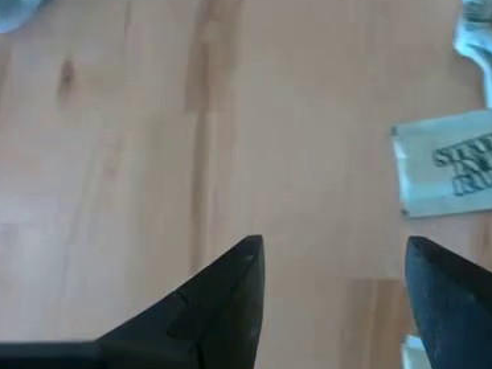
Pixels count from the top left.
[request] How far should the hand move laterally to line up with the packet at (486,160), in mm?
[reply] Right by 53 millimeters
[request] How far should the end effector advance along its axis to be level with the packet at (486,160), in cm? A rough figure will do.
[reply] 4 centimeters
